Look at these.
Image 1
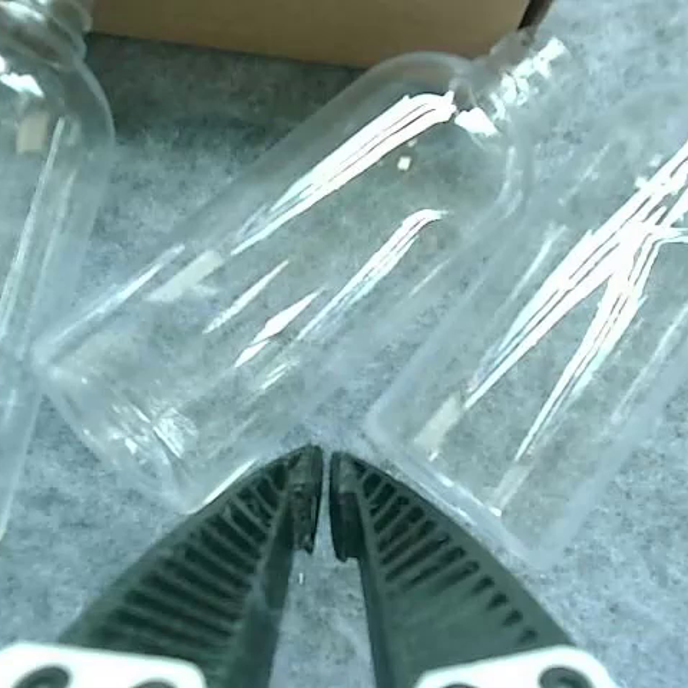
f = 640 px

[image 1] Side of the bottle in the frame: left.
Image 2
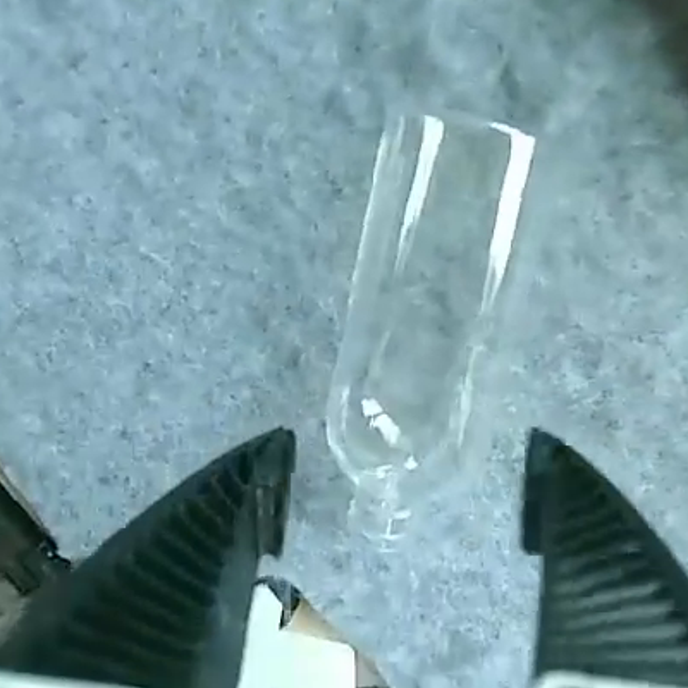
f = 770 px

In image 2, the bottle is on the right.
